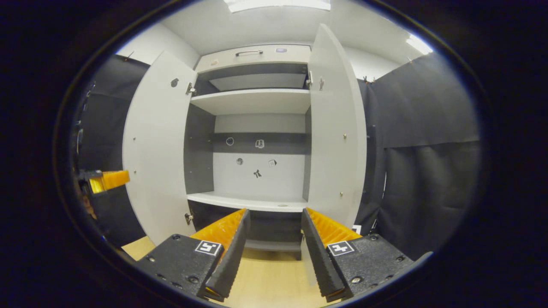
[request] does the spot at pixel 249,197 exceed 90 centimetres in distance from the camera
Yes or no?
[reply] No
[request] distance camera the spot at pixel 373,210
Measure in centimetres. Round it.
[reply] The depth is 89 centimetres.
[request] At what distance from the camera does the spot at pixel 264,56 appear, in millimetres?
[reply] Roughly 405 millimetres from the viewpoint.
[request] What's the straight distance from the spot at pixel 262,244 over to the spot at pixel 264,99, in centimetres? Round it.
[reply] They're about 70 centimetres apart.
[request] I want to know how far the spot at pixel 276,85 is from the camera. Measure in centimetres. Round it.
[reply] 63 centimetres or so.
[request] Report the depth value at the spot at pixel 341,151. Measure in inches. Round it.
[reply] The camera is 8 inches from the spot at pixel 341,151.
